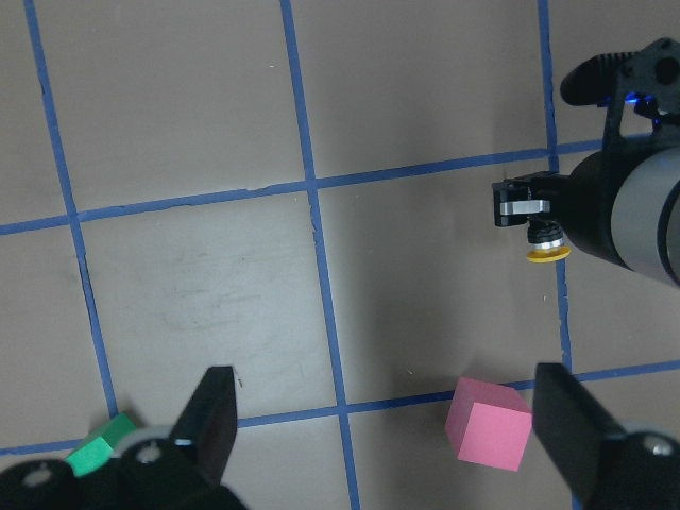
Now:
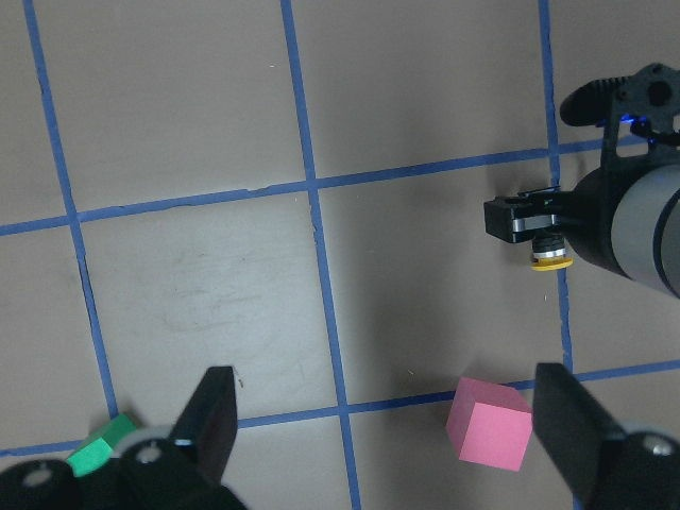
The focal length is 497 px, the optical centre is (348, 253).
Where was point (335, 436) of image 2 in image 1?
[334, 436]
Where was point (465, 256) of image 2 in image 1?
[465, 256]
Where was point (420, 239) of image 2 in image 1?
[419, 239]
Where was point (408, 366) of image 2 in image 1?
[407, 365]
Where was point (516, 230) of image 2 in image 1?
moved
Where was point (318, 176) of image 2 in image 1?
[317, 176]
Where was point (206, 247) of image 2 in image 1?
[206, 246]
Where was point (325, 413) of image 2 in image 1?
[324, 413]
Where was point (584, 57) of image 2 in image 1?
[584, 57]
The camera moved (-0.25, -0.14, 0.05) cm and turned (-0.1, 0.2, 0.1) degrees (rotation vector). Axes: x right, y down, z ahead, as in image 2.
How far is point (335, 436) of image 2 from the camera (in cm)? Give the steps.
In image 1: (334, 436)
Lens distortion: small
Without the rotation = (334, 436) rotated by (0.1, -0.2, -0.1) degrees = (333, 435)
Parallax in x = 333 - 335 = -2 px, too small to triangulate
Estimated depth ≈ 52.6 cm
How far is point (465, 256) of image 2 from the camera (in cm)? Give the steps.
In image 1: (465, 256)
Lens distortion: small
Without the rotation = (465, 256) rotated by (0.1, -0.2, -0.1) degrees = (463, 255)
Parallax in x = 463 - 465 = -2 px, too small to triangulate
Estimated depth ≈ 50.0 cm
